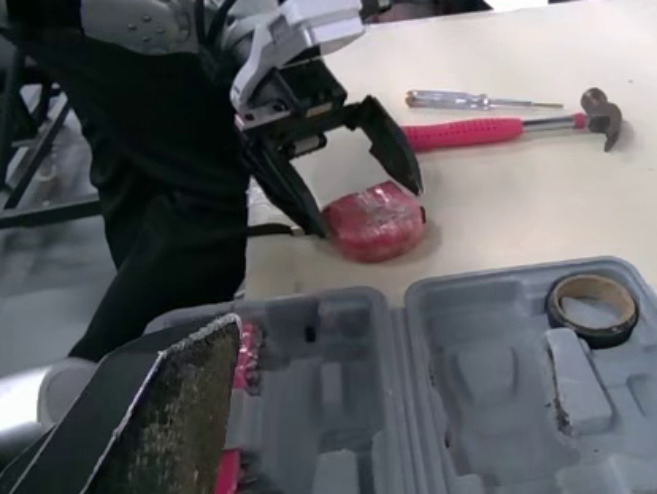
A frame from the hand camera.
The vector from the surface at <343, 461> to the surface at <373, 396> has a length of 4 centimeters.
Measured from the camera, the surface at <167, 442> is 7 centimeters away.
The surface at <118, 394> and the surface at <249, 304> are 25 centimeters apart.
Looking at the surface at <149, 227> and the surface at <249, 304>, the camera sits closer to the surface at <249, 304>.
